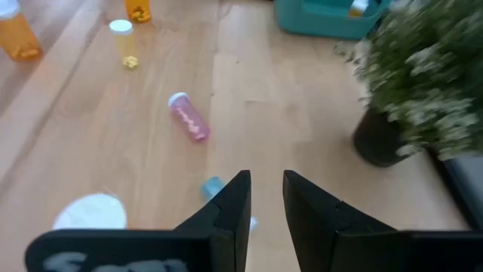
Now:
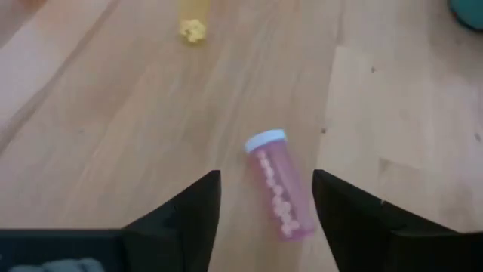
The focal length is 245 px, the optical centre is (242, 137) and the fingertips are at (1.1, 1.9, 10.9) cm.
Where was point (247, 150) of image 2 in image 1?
[169, 106]
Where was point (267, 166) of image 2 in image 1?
[183, 113]
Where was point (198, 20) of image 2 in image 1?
[132, 56]
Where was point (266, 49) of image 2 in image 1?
[174, 64]
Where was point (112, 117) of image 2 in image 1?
[95, 109]
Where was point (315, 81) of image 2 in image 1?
[204, 74]
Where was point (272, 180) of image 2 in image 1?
[187, 118]
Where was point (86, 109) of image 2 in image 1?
[80, 108]
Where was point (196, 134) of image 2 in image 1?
[142, 110]
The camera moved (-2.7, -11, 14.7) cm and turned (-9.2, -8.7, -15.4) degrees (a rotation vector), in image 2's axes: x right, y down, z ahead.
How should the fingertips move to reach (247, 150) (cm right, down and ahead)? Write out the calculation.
In image 1: (169, 106)
Lens distortion: small
With the camera's turn undone = (169, 106) rotated by (9.2, 8.7, 15.4) degrees = (222, 53)
Parallax in y = 53 - 150 = -97 px
Pixels from centre = 53 - 137 = -84 px
Depth = (focal length * move down - pixels from centre * move ahead) / parallax = (245 * (-11) - (-84) * 14.7) / (-97) = (-2695 - (-1234.8)) / (-97) = -1460.2 / (-97) = 15.1 cm
Right of the camera = (x - centre x) * depth / focal length = (247 - 242) * 15.1 / 245 = 0.3 cm
Down from the camera = (y - centre y) * depth / focal length = (150 - 137) * 15.1 / 245 = 0.8 cm
From the fingertips = (right, down, depth) - fingertips = (0.3, 0.8, 15.1) - (1.1, 1.9, 10.9) = (-0.8, -1.1, 4.2) cm
If I closed now, would that point be between the fingertips? no
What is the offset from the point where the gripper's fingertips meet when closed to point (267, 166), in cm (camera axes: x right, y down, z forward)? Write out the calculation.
In image 1: (183, 113)
Lens distortion: small
With the camera's turn undone = (183, 113) rotated by (9.2, 8.7, 15.4) degrees = (233, 64)
Parallax in y = 64 - 166 = -102 px
Pixels from centre = 64 - 137 = -73 px
Depth = (focal length * move down - pixels from centre * move ahead) / parallax = (245 * (-11) - (-73) * 14.7) / (-102) = (-2695 - (-1073.1)) / (-102) = -1621.9 / (-102) = 15.9 cm
Right of the camera = (x - centre x) * depth / focal length = (267 - 242) * 15.9 / 245 = 1.6 cm
Down from the camera = (y - centre y) * depth / focal length = (166 - 137) * 15.9 / 245 = 1.9 cm
From the fingertips = (right, down, depth) - fingertips = (1.6, 1.9, 15.9) - (1.1, 1.9, 10.9) = (0.5, 0.0, 5.0) cm
If I closed now, would that point be between the fingertips? no
